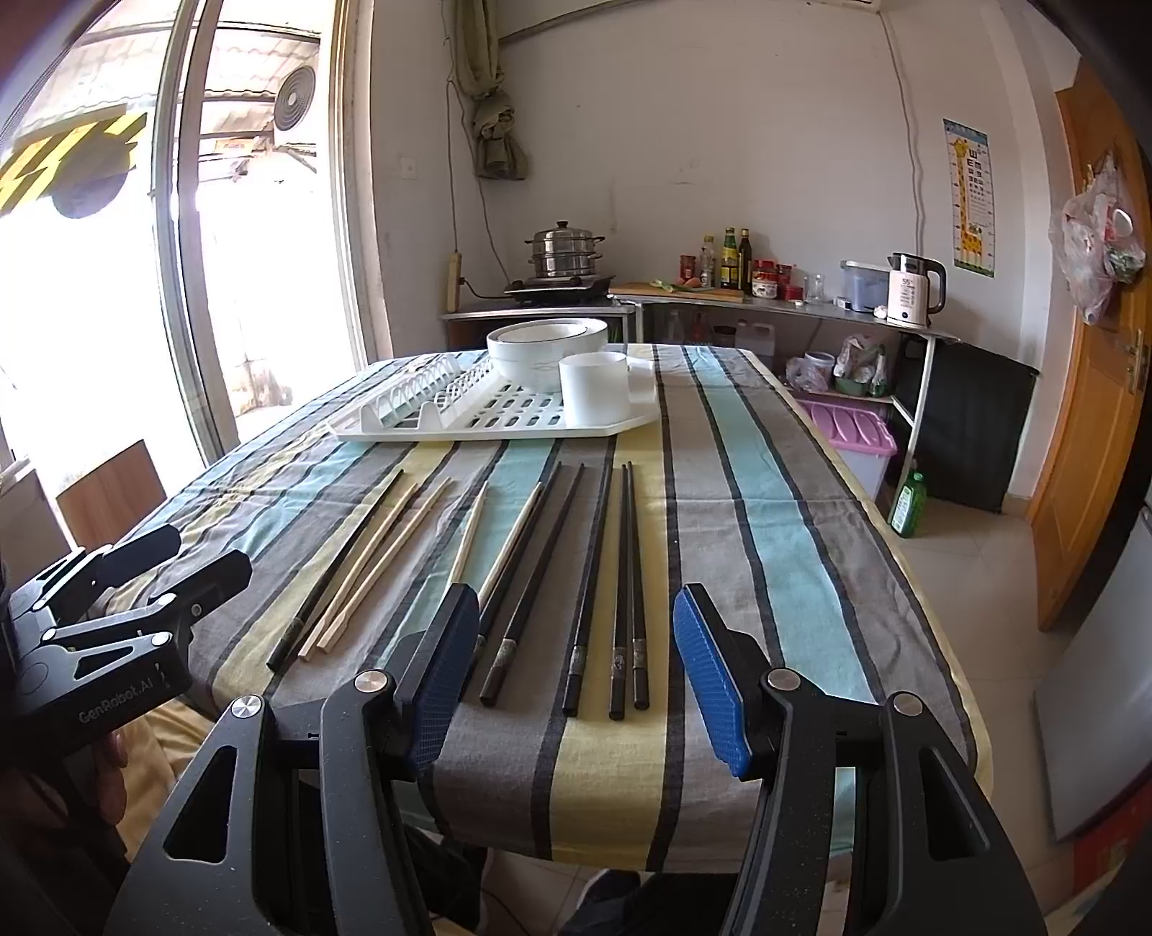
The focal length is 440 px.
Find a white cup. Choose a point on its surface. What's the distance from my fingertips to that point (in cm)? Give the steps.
Where the fingertips would meet: pixel (576, 605), depth ~ 12.9 cm
White cup: pixel (594, 381), depth ~ 40.7 cm
Ahead = object depth - fingertip depth = 40.7 - 12.9 = 27.8 cm
Right of the fingertips ~ 1.9 cm
Down from the fingertips ~ -13.1 cm
Distance = sqrt(ahead**2 + right**2 + down**2) = sqrt(27.8**2 + 1.9**2 + (-13.1)**2) = 30.8 cm
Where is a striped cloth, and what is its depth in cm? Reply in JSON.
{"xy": [749, 508], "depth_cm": 30.7}
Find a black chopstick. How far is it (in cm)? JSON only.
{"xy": [489, 693], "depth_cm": 18.4}
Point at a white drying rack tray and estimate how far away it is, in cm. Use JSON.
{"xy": [510, 411], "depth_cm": 49.2}
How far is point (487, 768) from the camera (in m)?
0.153
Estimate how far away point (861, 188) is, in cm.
115.9
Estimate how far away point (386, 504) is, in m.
0.343
